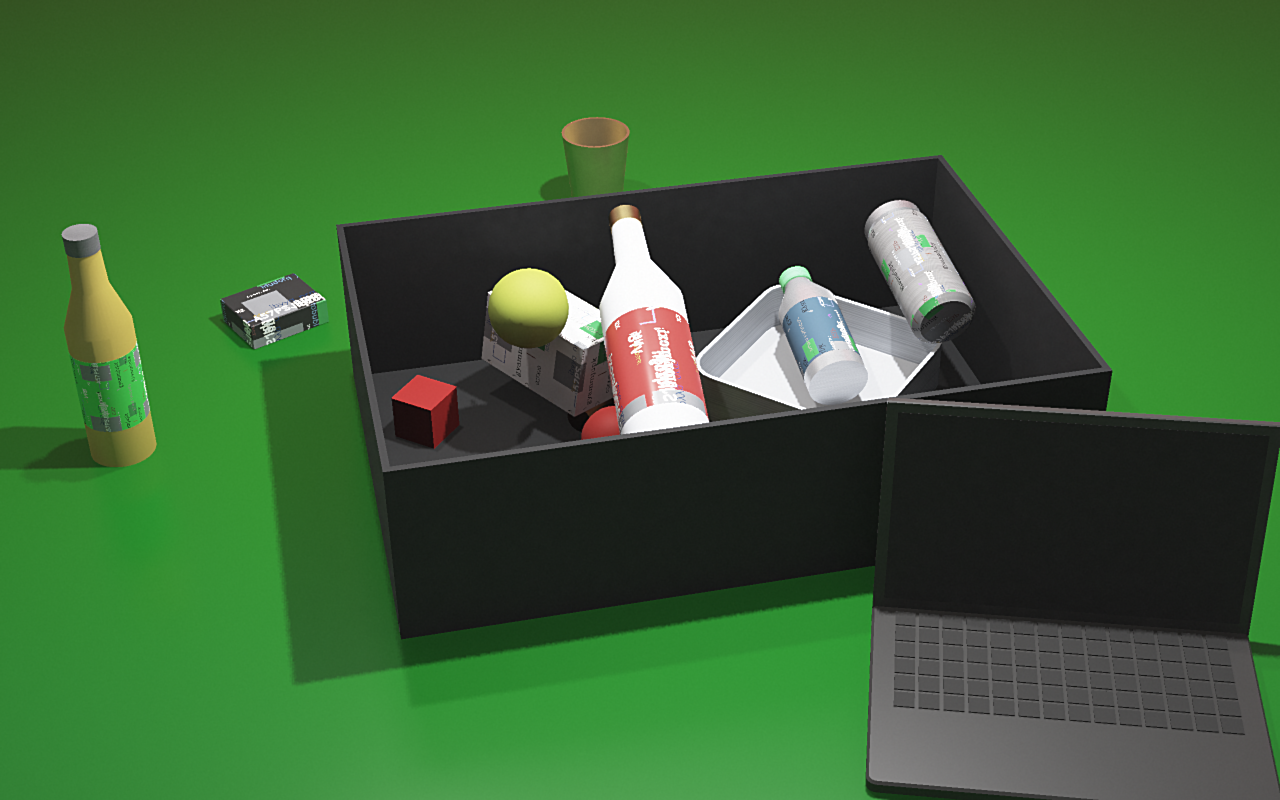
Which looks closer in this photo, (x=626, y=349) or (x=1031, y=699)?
(x=1031, y=699)

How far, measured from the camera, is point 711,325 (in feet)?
6.23

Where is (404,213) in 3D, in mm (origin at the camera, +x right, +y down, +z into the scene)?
(-268, -212, 2118)

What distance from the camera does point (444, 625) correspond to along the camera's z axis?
59.97 inches

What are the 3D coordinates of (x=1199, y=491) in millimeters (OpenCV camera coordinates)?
(437, 71, 1455)

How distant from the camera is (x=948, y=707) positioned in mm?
1431

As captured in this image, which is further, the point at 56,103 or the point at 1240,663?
the point at 56,103

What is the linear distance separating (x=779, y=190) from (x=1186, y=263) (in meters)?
0.49

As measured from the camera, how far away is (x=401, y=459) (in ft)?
5.65

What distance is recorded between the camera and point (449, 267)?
70.59 inches

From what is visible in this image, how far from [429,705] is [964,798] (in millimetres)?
416

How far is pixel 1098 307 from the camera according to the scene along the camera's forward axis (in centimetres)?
193.6

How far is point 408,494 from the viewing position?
4.731ft

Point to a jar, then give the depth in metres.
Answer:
(919, 272), 1.715 metres

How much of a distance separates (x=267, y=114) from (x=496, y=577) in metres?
1.03

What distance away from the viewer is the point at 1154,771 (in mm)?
1375

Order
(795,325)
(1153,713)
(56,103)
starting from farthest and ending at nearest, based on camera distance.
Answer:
(56,103) > (795,325) > (1153,713)

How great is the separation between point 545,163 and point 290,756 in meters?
0.99

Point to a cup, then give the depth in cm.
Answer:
(595,155), 203.4 cm
